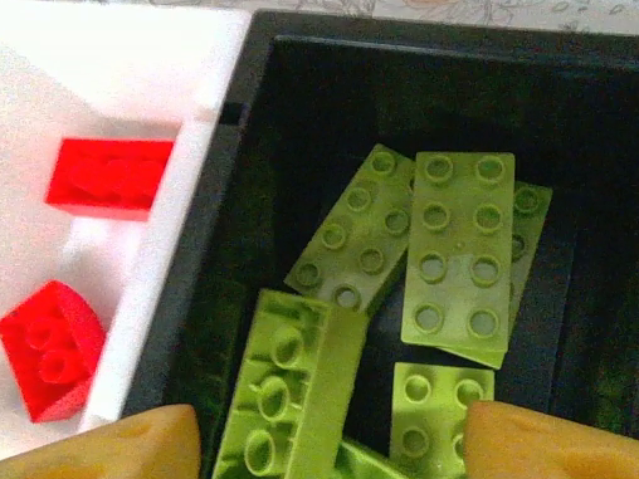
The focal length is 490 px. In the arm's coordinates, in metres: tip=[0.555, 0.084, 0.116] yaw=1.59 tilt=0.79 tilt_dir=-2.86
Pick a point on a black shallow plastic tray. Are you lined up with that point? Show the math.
Black shallow plastic tray: at (605, 118)
Spot straight below the gripper: (385, 416)
Error right in the image ≈ 0.068 m
Error up in the image ≈ 0.074 m
Image right, in the arm's axes = (cos(yaw), sin(yaw)) = (cos(1.59), sin(1.59)) = (-0.019, 1.000)
Image up, in the arm's axes = (-sin(yaw), cos(yaw)) = (-1.000, -0.019)
Move = error right * image right + error up * image up = 0.068 * (-0.019, 1.000) + 0.074 * (-1.000, -0.019) = (-0.075, 0.067) m
Goal = tip + move = (0.555, 0.084) + (-0.075, 0.067) = (0.480, 0.151) m
Length of the move = sqrt((-0.075)^2 + 0.067^2) = 0.101 m
Lined up (within 0.02 m)? 0.101 >= 0.02, so no
